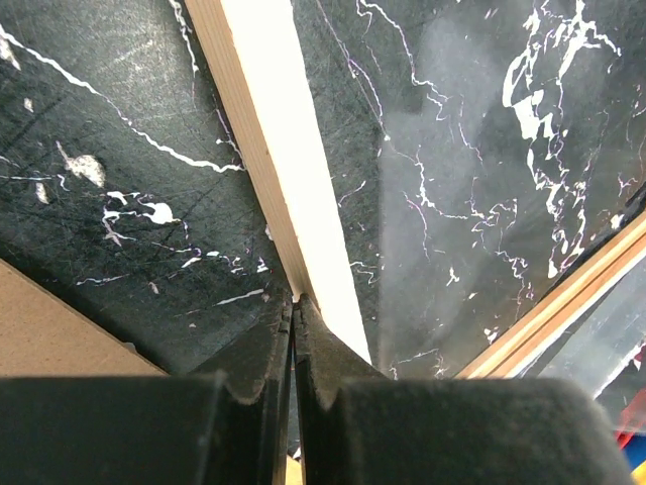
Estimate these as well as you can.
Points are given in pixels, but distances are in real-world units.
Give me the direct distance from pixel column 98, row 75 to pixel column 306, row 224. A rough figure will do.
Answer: Around 7 centimeters
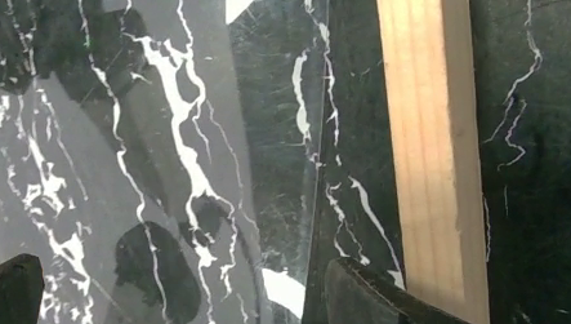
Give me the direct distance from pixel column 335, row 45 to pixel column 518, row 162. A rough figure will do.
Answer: Around 6 centimeters
